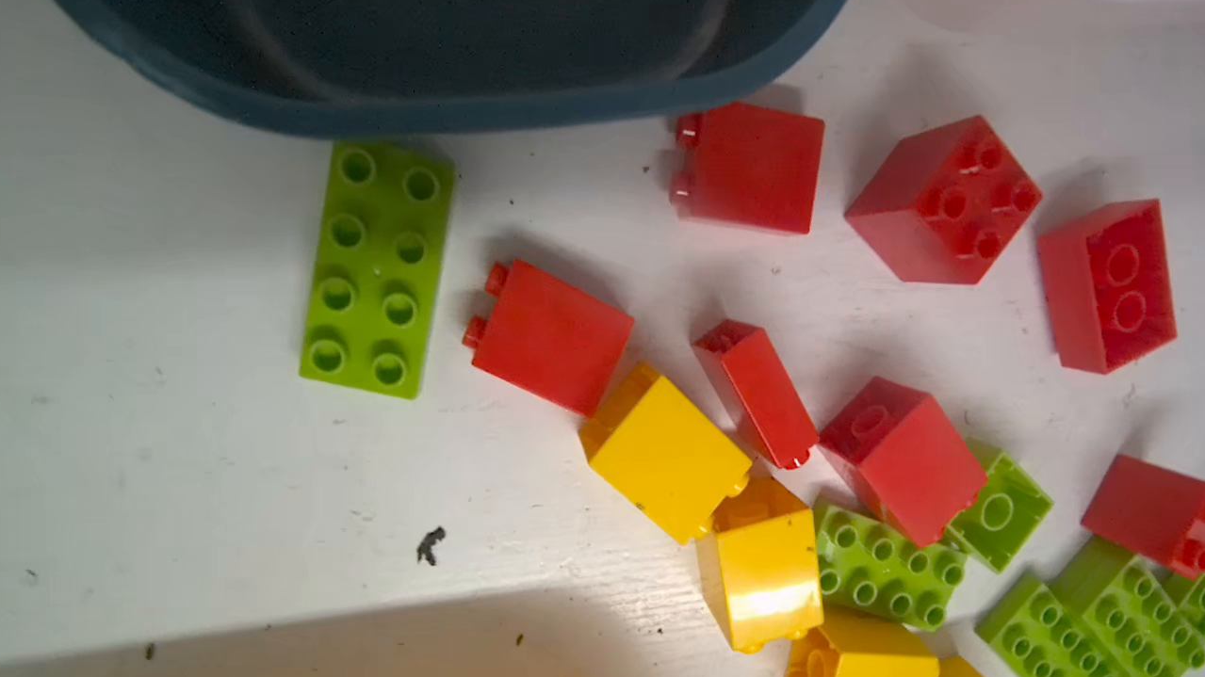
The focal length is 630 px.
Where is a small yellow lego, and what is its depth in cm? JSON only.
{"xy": [657, 448], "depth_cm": 18.3}
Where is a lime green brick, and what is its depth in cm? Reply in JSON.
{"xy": [381, 248], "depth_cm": 17.5}
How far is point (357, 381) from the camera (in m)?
0.180
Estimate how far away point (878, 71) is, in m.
0.206
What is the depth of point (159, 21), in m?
0.124
